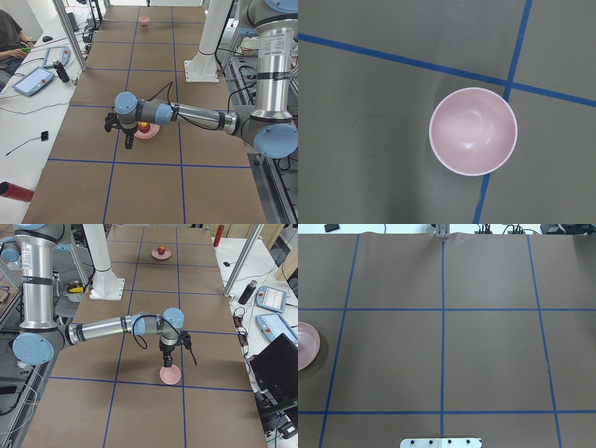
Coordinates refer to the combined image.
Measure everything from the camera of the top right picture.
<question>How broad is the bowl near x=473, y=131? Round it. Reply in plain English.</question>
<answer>I'd say 0.12 metres.</answer>
